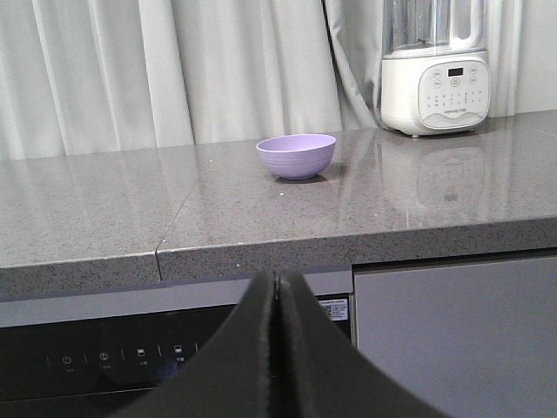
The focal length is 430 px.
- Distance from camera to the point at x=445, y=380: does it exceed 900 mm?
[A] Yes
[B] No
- [B]
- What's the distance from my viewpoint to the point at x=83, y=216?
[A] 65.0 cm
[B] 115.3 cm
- [A]
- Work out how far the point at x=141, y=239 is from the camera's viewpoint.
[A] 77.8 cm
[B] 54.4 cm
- [B]
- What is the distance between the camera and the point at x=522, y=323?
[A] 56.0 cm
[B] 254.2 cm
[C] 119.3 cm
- [A]
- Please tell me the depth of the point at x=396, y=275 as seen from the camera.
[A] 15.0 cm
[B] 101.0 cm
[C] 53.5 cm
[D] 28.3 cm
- [C]
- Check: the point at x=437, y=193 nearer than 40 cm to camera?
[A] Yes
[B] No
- [B]
